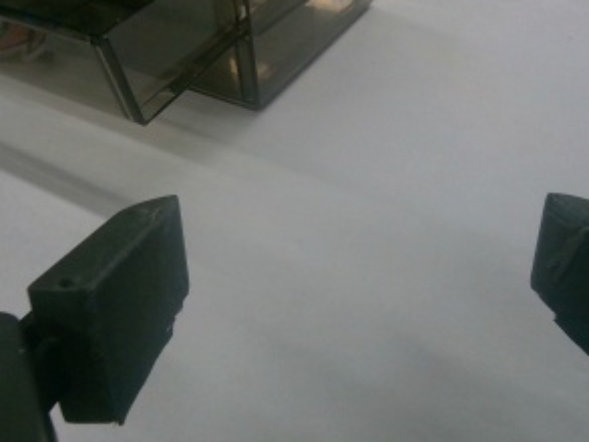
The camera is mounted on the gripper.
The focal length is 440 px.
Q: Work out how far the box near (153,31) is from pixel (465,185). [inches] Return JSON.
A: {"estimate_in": 4.9}
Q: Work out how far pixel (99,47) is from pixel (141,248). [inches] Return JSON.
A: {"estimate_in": 3.0}
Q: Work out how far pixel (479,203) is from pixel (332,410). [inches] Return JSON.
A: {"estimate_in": 3.8}
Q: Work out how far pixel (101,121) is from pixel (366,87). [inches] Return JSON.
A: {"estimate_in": 5.0}
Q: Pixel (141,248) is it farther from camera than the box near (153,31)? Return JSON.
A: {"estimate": false}
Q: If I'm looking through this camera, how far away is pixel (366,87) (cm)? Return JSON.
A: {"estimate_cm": 21.6}
